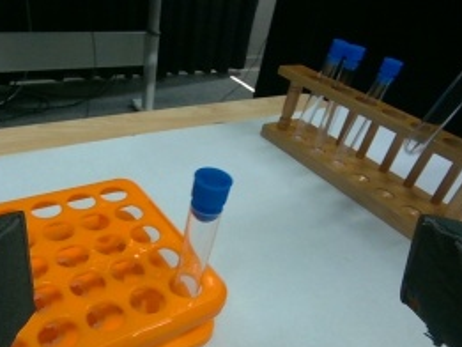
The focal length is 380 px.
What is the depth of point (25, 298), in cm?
8.4
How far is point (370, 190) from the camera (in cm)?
37.4
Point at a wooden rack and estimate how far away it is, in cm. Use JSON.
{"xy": [385, 192], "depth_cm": 37.8}
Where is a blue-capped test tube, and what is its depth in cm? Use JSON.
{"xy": [213, 181], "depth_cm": 15.9}
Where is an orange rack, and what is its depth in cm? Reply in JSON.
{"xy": [114, 324], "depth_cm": 18.0}
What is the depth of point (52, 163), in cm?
36.5
